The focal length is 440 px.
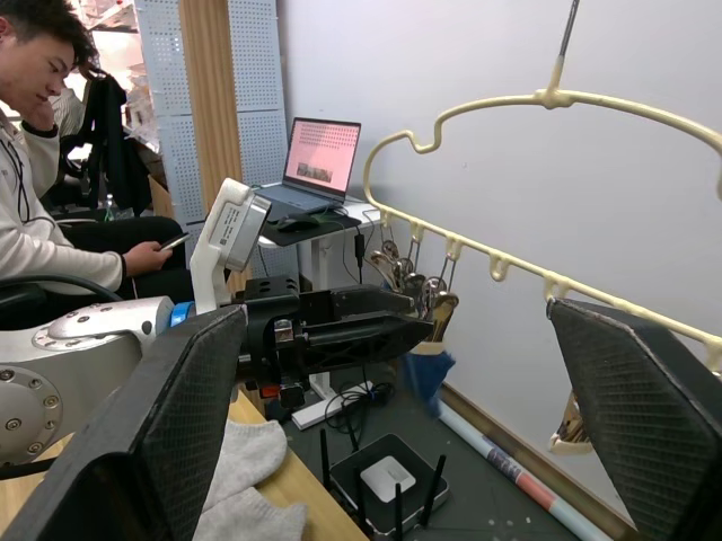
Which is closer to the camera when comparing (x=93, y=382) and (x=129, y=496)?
(x=129, y=496)

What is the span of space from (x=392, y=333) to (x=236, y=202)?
4.10 inches

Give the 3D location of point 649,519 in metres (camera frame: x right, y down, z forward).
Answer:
(0.046, 0.040, 0.071)

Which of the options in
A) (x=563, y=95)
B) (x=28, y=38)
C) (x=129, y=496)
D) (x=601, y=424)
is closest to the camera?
(x=129, y=496)

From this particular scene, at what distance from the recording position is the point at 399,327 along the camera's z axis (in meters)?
0.231

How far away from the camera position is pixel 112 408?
0.210 feet

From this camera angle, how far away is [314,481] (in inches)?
17.31

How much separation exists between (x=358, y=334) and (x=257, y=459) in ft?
0.962

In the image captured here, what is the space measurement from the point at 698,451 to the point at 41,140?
1216 mm

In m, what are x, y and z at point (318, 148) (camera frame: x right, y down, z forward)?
(-0.144, -0.400, 1.486)

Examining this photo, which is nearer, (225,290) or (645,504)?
(645,504)

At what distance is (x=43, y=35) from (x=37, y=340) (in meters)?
0.936

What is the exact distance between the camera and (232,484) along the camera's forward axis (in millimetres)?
427

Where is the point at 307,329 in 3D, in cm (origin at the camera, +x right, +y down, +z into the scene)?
(-2.8, 3.2, 22.8)

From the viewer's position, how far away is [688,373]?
6.7 centimetres

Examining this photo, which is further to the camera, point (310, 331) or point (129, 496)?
point (310, 331)

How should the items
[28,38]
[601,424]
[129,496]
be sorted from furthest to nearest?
1. [28,38]
2. [601,424]
3. [129,496]

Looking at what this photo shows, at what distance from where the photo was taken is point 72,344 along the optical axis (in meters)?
0.217

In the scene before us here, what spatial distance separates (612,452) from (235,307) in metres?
0.082

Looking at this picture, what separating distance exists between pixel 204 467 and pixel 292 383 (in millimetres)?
145

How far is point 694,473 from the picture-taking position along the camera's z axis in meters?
0.062

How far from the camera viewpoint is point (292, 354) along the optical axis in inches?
8.64

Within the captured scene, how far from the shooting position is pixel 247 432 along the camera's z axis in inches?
18.93
